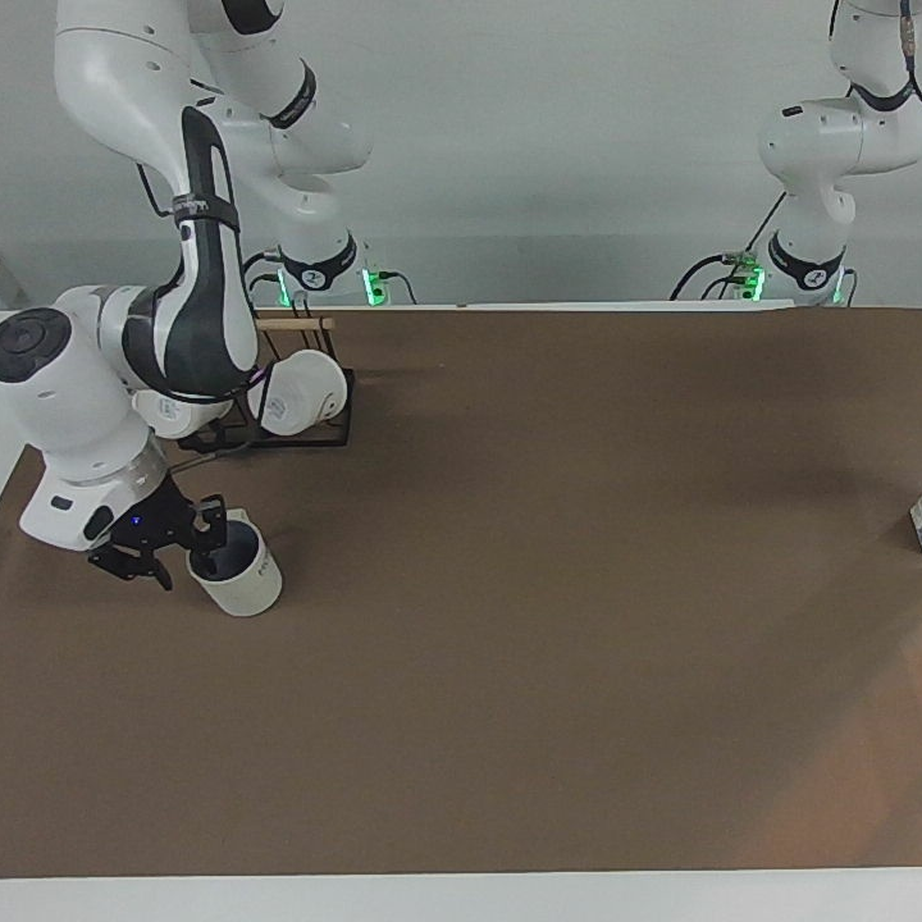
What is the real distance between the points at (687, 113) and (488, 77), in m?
0.42
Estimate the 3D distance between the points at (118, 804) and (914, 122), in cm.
129.8
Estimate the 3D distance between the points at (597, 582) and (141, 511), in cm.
50.5
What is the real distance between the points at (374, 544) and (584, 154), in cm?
110.6
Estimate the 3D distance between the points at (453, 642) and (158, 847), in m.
0.35
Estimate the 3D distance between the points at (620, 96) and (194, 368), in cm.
122.5
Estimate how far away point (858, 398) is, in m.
1.14
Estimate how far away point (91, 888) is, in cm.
76.9
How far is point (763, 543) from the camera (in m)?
1.01
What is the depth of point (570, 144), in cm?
169.9
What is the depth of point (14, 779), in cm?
82.2
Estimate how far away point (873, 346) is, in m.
1.21
